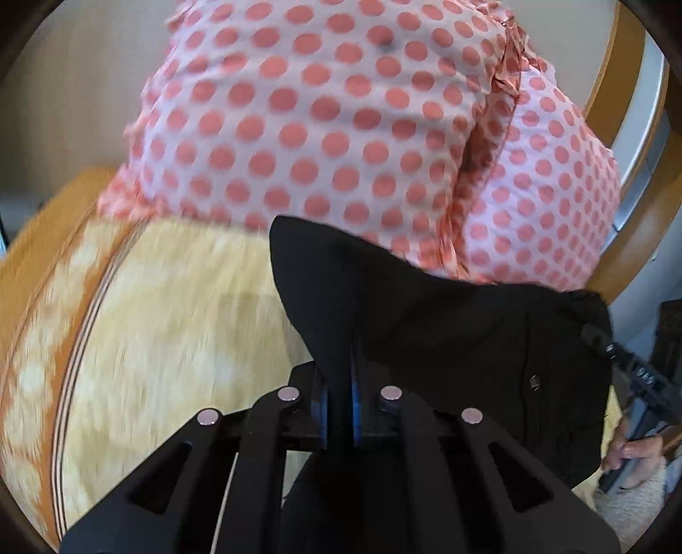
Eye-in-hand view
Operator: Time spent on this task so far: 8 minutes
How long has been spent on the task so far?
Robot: 8 minutes have been spent on the task so far.
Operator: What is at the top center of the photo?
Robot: It is a pillow with a ruffled edge and a polka dot pattern.
Operator: Determine whether the point at (212, 166) is positioned at a distance of less than 0.18 m from the camera.
Robot: No
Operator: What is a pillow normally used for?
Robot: A pillow is used to support the head while resting or sleeping.
Operator: Which one is closer up, the point at (409, 250) or the yellow patterned bedspread @ (179, 324)? Reply in plain English.
Robot: Of the point at (409, 250) and the yellow patterned bedspread @ (179, 324), the one in front from the camera's view is the yellow patterned bedspread @ (179, 324).
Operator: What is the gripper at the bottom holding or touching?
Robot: A piece of black cloth
Operator: Could you estimate how far the point at (149, 419) is from the camera, in m? Reply in plain English.
Robot: Along the camera's viewing axis, the point at (149, 419) is 0.130 m out.
